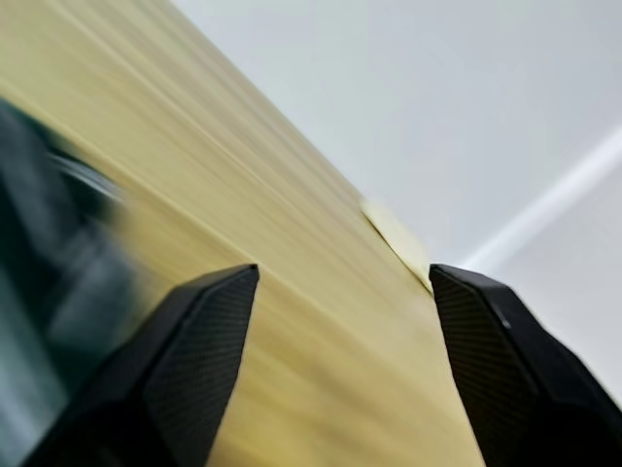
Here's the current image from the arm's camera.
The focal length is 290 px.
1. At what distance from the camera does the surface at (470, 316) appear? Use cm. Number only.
7.2
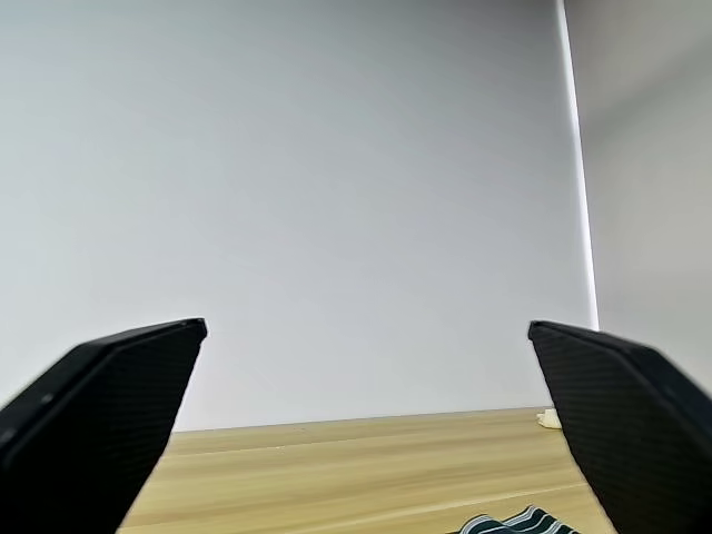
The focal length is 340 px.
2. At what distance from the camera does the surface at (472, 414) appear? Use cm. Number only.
82.1
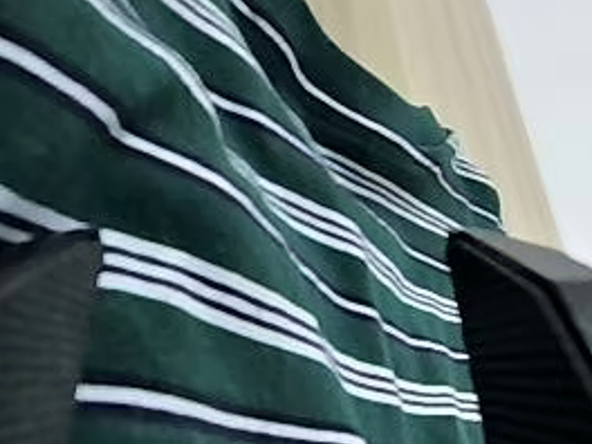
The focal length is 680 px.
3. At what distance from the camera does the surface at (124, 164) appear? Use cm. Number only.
12.4
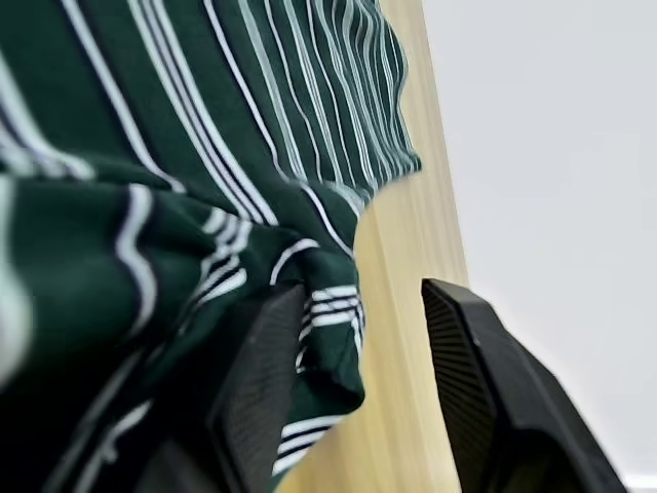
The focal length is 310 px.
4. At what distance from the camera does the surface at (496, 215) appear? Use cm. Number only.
55.6
